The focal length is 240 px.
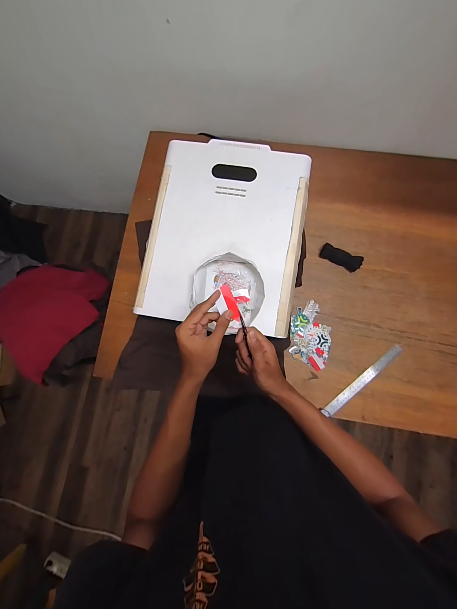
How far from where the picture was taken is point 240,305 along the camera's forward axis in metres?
0.601

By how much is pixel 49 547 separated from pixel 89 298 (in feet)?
5.059

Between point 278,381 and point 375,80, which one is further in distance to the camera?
point 375,80

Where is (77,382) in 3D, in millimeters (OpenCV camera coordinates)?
(-960, 499, 1524)

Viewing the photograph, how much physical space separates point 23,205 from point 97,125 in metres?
1.035

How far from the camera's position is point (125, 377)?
0.743 metres

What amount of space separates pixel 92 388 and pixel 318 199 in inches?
64.88

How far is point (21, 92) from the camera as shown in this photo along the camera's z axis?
1118 mm

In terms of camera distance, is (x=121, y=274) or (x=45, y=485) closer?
(x=121, y=274)

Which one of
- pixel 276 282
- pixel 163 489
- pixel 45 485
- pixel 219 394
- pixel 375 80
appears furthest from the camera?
pixel 45 485

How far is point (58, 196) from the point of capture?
1.739 m

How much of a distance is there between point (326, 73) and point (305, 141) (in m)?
0.212

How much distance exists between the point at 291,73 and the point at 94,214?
1.508 meters

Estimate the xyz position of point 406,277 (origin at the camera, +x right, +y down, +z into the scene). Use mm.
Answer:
(575, -88, 774)

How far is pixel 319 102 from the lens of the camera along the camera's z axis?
2.972 feet

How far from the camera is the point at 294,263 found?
2.060ft

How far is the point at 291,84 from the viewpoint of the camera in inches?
35.82

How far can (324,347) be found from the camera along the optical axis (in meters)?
0.749

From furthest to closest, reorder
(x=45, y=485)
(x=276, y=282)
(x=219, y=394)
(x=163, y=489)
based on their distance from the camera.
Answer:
(x=45, y=485), (x=219, y=394), (x=276, y=282), (x=163, y=489)

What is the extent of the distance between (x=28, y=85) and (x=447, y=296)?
191.6 cm

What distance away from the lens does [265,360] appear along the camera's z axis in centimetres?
42.4

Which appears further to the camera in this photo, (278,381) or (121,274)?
(121,274)

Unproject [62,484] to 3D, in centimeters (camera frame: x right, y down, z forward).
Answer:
(-101.5, 109.7, 146.1)
